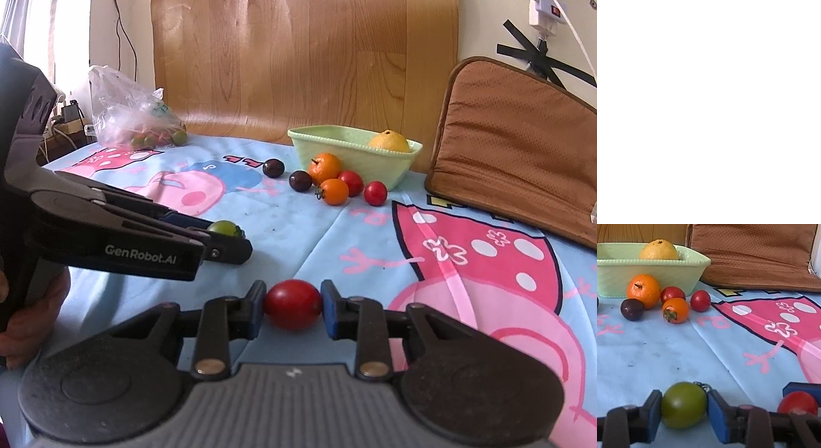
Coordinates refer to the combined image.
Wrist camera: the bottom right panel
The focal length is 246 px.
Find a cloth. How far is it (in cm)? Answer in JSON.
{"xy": [649, 350], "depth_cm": 21.8}
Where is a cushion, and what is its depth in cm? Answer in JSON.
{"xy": [751, 234], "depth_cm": 50.6}
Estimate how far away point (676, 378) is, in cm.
19.2
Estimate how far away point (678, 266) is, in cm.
29.5
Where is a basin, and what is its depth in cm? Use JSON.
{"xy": [616, 274], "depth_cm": 27.8}
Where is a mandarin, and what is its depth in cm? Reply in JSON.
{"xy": [644, 291], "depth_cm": 26.8}
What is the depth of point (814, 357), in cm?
24.2
